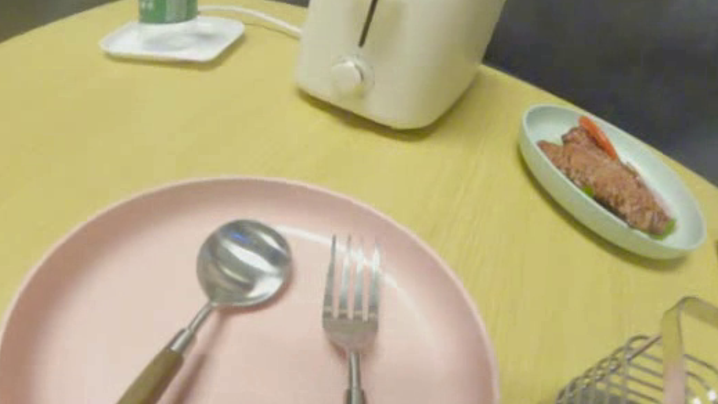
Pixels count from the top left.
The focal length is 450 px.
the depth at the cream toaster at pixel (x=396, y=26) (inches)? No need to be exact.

approximately 12 in

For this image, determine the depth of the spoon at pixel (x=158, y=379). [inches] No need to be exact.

approximately 6 in

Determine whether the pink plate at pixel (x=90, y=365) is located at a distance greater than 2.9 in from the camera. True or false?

true

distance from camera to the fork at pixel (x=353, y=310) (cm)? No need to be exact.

approximately 21 cm

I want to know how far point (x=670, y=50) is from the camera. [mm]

approximately 499 mm

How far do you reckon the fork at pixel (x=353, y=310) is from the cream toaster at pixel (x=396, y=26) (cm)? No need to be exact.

approximately 22 cm

